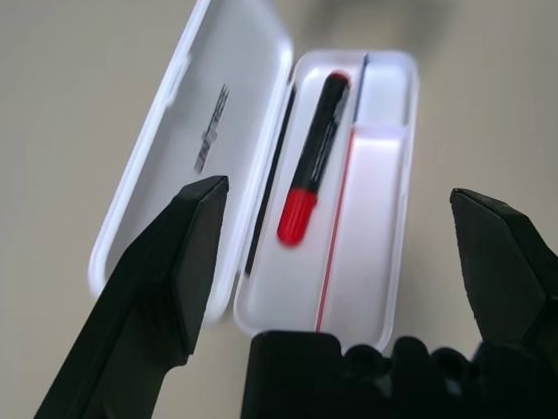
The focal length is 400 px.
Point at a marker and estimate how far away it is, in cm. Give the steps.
Pixel: (310, 169)
Endpoints: (301, 154), (326, 162)
Size in the image = sqrt((326 - 301)^2 + (162 - 154)^2) = 26 px
True size ≈ 1.6 cm
Depth = focal length * true size / size in the image = 400 * 1.6 / 26 = 24.6 cm
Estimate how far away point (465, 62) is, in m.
0.269
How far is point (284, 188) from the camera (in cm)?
25.1
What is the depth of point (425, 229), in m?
0.225
